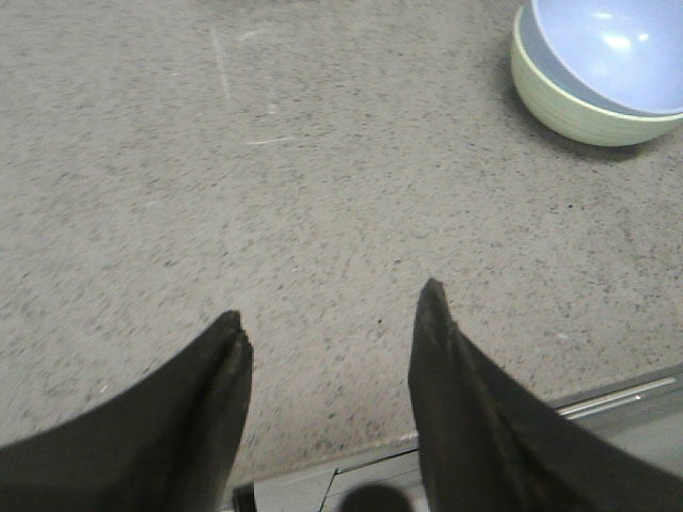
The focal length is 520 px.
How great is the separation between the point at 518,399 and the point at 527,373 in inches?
8.65

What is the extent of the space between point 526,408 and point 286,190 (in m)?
0.269

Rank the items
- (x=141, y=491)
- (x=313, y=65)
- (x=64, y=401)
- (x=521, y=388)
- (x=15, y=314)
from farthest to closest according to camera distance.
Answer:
1. (x=313, y=65)
2. (x=15, y=314)
3. (x=64, y=401)
4. (x=521, y=388)
5. (x=141, y=491)

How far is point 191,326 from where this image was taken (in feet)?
0.937

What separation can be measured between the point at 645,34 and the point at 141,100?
14.42 inches

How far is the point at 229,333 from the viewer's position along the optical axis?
10.2 cm

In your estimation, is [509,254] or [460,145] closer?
[509,254]

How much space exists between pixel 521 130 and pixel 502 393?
327mm

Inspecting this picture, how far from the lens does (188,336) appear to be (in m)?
0.283

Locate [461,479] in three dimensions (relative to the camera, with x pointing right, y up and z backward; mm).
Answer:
(20, -41, -88)

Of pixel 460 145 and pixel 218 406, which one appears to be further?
pixel 460 145

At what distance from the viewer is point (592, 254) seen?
1.071 ft

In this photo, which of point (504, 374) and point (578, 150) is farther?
point (578, 150)

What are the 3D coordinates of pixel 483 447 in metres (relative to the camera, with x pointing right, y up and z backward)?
(0.021, -0.033, -0.080)

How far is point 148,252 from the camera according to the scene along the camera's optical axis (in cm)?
30.7

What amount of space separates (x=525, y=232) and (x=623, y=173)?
0.093m

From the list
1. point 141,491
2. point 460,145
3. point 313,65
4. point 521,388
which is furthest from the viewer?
point 313,65

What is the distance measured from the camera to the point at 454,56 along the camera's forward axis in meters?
0.414

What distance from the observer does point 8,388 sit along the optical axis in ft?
0.862

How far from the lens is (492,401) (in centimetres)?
8.1

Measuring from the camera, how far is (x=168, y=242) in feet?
1.022

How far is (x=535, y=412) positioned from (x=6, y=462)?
2.80 inches

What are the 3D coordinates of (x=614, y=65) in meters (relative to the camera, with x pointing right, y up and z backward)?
(0.206, 0.127, -0.401)
